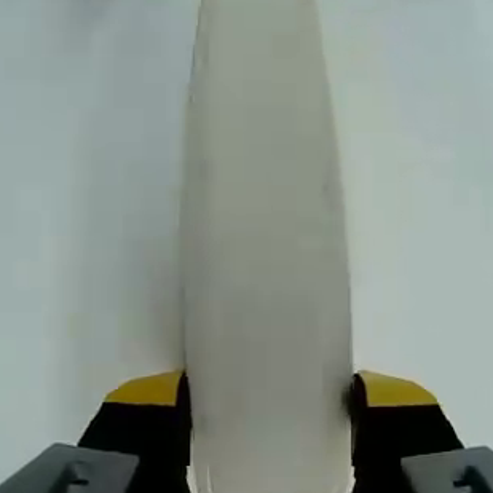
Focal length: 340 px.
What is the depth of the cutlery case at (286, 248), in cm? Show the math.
Physical span ≈ 5.6 cm
Edge pixels: (183, 250), (346, 247)
Apparent span = √((346 - 183)² + (250 - 247)²) = 163 px
Depth = focal length × physical span / apparent span = 340 × 5.6 / 163 = 11.7 cm
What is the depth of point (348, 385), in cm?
10.2
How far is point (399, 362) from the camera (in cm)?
13.7
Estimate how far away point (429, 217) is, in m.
0.15
